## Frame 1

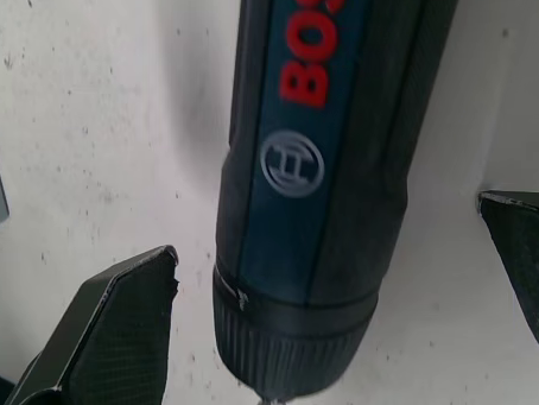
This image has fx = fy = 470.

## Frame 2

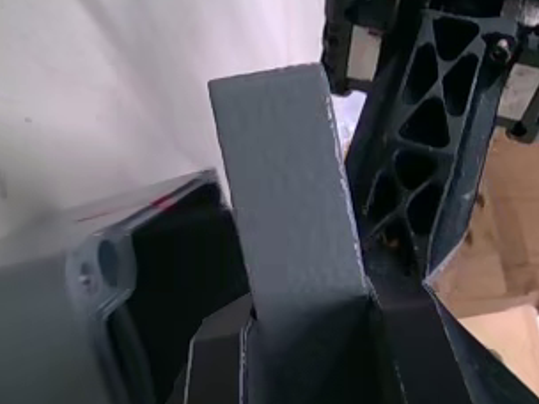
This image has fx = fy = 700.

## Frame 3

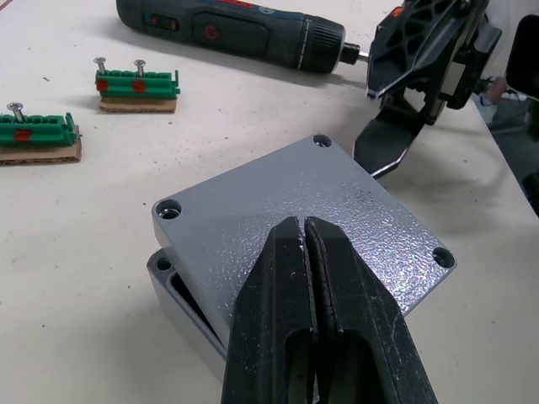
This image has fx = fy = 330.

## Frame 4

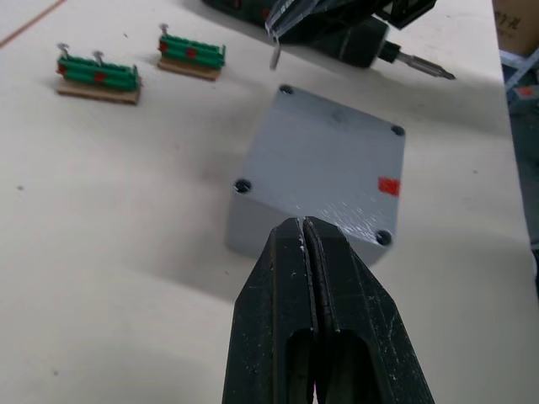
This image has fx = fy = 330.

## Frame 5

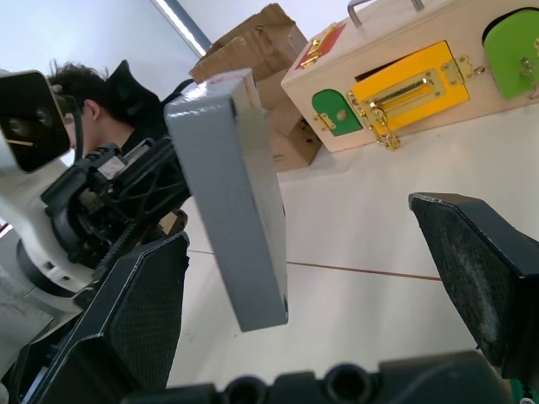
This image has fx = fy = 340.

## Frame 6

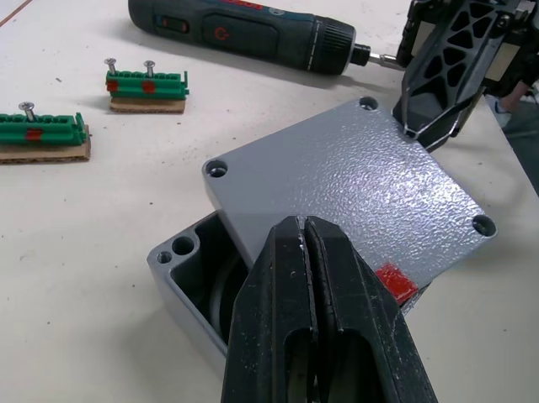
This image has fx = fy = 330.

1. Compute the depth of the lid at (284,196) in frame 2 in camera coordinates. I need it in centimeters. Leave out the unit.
9.0
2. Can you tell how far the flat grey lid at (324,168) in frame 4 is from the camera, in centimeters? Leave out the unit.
14.5
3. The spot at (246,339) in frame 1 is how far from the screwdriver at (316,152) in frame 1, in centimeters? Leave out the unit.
4.3
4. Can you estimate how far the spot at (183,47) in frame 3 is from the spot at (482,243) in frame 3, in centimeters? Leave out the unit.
23.8
